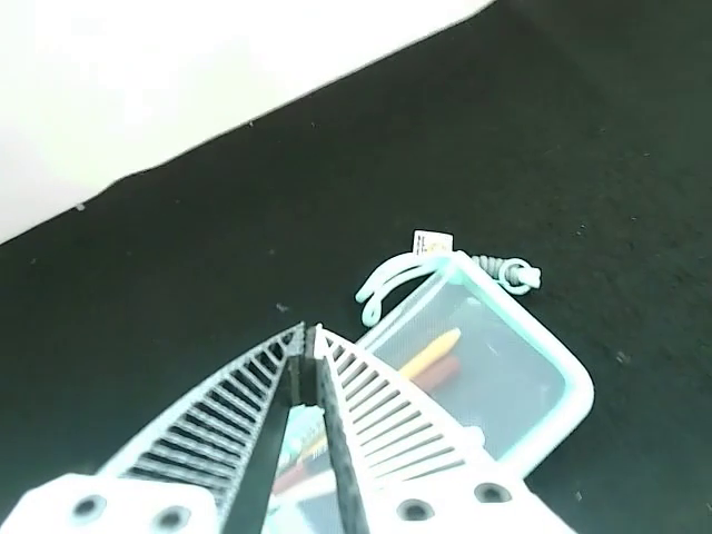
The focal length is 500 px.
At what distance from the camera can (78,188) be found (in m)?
0.509

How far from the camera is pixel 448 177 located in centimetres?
41.8

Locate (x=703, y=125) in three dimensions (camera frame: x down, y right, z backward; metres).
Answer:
(-0.103, 0.263, -0.380)

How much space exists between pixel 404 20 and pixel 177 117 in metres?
0.256

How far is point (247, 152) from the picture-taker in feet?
1.638

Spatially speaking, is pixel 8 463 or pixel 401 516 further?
pixel 8 463

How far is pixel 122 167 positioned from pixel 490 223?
0.373 meters

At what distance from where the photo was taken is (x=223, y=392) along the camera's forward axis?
106mm

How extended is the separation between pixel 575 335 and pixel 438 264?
0.107 m

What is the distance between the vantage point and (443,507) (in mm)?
74

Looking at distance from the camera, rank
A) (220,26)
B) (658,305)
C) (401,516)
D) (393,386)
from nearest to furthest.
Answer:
(401,516)
(393,386)
(658,305)
(220,26)

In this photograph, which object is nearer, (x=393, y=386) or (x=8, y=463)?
(x=393, y=386)

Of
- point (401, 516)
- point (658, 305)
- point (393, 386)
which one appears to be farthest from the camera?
point (658, 305)

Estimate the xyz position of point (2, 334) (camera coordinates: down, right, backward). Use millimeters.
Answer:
(66, -319, -455)

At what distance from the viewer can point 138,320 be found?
42.0cm

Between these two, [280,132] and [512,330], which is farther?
[280,132]

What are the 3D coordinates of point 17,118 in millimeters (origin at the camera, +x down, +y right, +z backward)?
(-125, -295, -437)

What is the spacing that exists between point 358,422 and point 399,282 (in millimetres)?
288

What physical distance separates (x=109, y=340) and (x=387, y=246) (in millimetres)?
242

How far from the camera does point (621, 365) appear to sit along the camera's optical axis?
311 millimetres

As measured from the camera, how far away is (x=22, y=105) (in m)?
0.430

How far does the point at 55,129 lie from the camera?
0.460m

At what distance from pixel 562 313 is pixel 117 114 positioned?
42.7 cm
